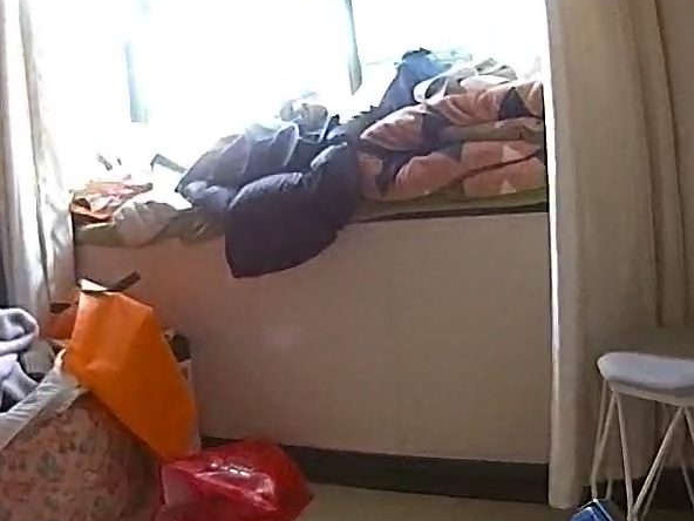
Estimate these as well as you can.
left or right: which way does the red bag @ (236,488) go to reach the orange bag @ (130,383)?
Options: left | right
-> left
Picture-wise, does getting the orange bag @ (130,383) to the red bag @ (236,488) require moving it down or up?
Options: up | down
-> down
